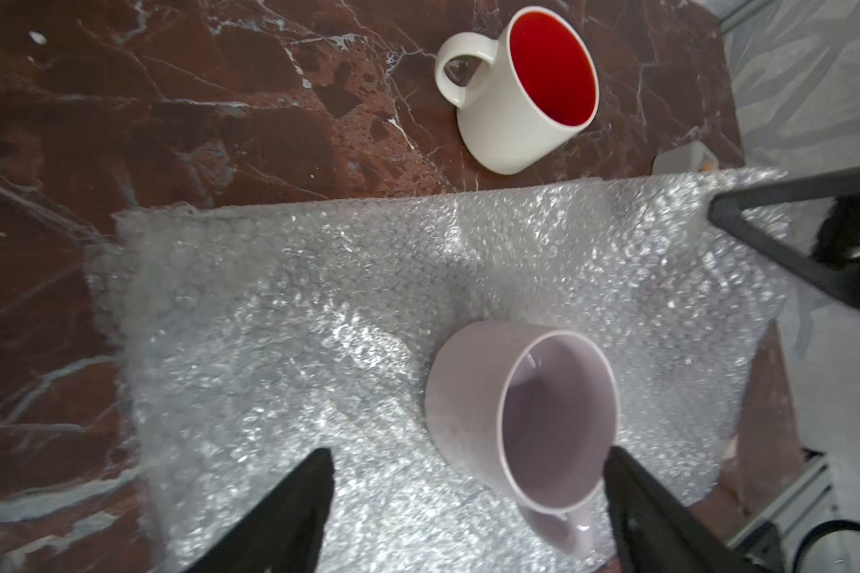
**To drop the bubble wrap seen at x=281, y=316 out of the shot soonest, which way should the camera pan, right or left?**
right

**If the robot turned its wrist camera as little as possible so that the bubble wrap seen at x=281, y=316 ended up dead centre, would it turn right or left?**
left

